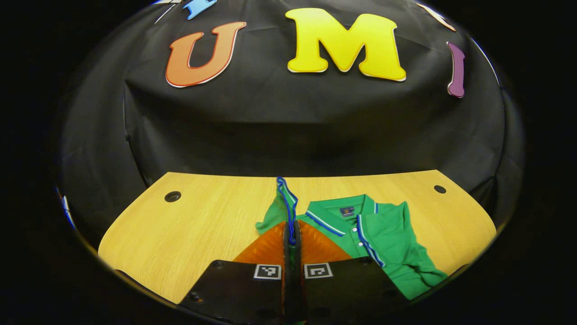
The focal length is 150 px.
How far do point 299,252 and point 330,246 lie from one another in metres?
0.025

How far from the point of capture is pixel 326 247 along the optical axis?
0.090 m

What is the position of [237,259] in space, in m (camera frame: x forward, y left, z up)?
(0.072, 0.035, -0.074)

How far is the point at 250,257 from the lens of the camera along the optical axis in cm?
7.6

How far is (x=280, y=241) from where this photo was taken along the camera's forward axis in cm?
10.3

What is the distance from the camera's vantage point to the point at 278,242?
0.101 metres

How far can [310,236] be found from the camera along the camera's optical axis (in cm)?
10.9

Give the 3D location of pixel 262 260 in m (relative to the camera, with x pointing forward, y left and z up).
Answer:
(0.074, 0.017, -0.073)

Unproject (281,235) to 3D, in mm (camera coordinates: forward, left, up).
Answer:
(112, 6, -72)

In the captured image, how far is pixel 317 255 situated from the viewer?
0.080m

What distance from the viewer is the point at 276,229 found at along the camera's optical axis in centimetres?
12.3

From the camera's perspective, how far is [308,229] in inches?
4.75

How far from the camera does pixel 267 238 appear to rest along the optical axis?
0.351ft
